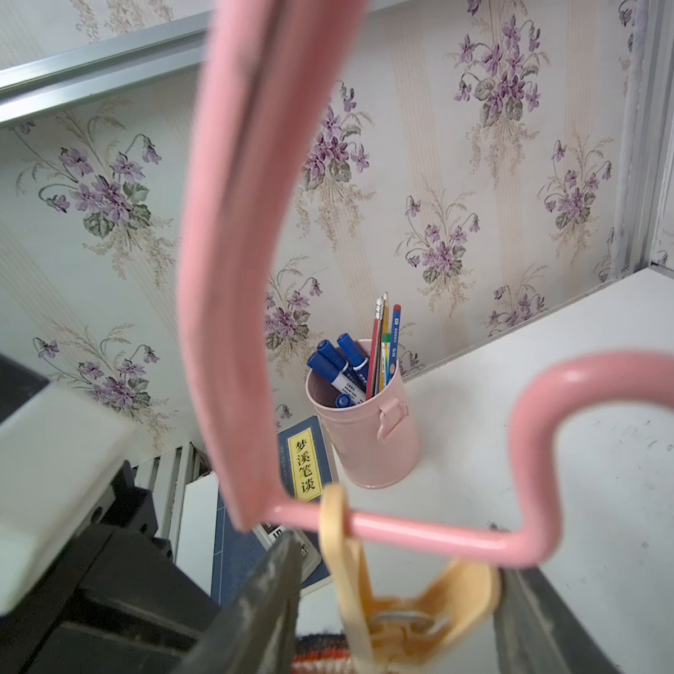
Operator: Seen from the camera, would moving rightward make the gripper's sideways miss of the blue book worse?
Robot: yes
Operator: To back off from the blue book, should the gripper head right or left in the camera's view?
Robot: right
